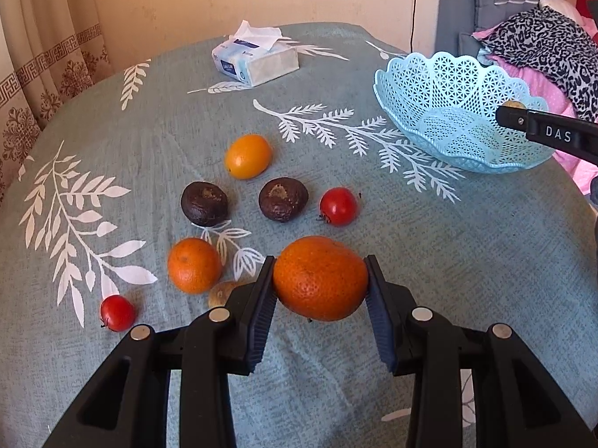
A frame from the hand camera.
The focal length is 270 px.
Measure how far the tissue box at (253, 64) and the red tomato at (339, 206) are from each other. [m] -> 0.265 metres
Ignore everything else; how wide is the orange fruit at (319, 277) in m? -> 0.037 metres
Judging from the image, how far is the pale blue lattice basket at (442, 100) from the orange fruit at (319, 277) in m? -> 0.319 metres
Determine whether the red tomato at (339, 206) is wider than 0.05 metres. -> no
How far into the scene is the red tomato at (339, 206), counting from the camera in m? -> 0.200 metres
